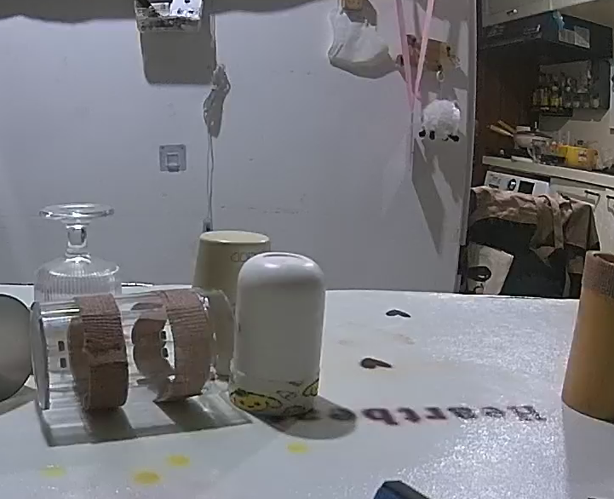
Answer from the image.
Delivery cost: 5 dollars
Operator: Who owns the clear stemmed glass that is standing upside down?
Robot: Can't tell from the photo.
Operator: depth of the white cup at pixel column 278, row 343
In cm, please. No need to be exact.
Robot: 42 cm
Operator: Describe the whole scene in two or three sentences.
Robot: Several cups and a clear cylinder with brownish bands around it stand or lie on a white surface that has dark lettering and small yellow marks. Behind it is a pale wall with a few things hanging on it, including a white bag and pink straps. On the right, a kitchen area with a counter, bottles and a draped brown cloth is visible.
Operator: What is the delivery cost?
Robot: 5 dollars
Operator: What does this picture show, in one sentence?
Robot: It shows a white table holding cups and clear glass-like items, with a pale wall and part of a kitchen in the background.
